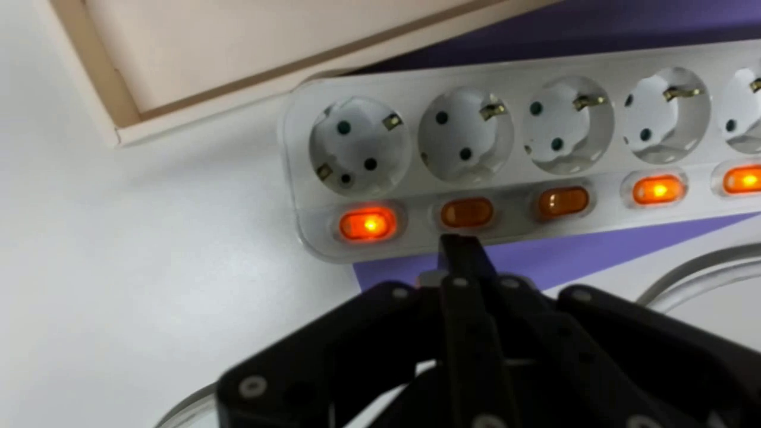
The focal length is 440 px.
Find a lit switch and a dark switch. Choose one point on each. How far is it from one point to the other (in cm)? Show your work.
Lit switch: at (658, 189), depth: about 18.8 cm
Dark switch: at (467, 212), depth: about 18.1 cm
Gap in the image plane: about 8.4 cm
Depth gap = 18.8 - 18.1 = 0.7 cm
Straight-line distance = sqrt(gap in the image plane^2 + depth gap^2) = sqrt(8.4^2 + 0.7^2) = 8.4 cm
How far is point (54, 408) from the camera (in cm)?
21.5
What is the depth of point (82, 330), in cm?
20.9
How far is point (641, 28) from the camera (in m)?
0.207
